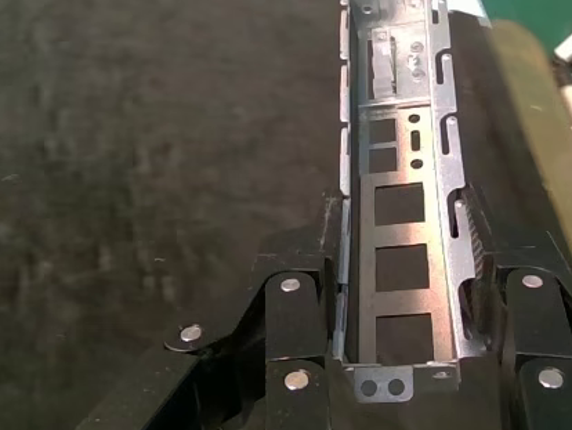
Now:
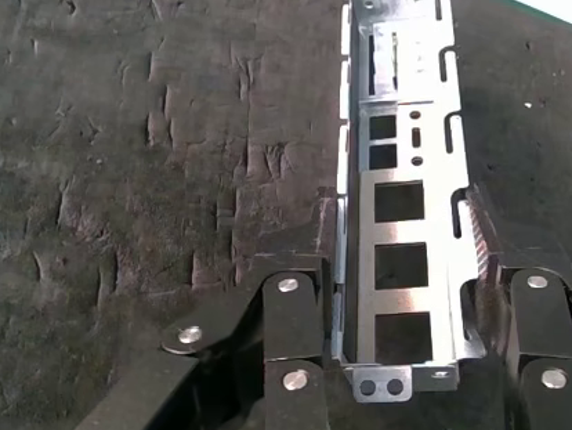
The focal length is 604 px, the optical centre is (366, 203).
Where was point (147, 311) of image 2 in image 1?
[65, 293]
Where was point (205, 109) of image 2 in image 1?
[94, 125]
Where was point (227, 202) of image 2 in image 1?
[124, 198]
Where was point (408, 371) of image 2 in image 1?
moved
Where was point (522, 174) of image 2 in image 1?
hidden
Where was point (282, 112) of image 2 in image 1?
[164, 119]
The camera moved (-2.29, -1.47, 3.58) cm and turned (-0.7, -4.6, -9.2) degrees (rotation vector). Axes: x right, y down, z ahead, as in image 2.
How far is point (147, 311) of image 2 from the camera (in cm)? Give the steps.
Same point in image 1: (65, 293)
Lens distortion: small
With the camera's turn undone = (65, 293) rotated by (0.7, 4.6, 9.2) degrees = (114, 239)
Disparity in y = 239 - 311 = -72 px
Pixels from centre = 239 - 203 = 36 px
Depth = (focal length · move down - pixels from centre · move ahead) / disparity = (604 · (-1.47) - 36 · 3.58) / (-72) = (-887.88 - 128.88) / (-72) = -1016.76 / (-72) = 14.1 cm
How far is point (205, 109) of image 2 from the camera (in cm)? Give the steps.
Same point in image 1: (94, 125)
Lens distortion: small
With the camera's turn undone = (94, 125) rotated by (0.7, 4.6, 9.2) degrees = (166, 83)
Disparity in x = 166 - 205 = -39 px
Pixels from centre = 166 - 366 = -200 px
Depth = (focal length · move right - pixels from centre · move ahead) / disparity = (604 · (-2.29) - (-200) · 3.58) / (-39) = (-1383.16 - (-716)) / (-39) = -667.16 / (-39) = 17.1 cm
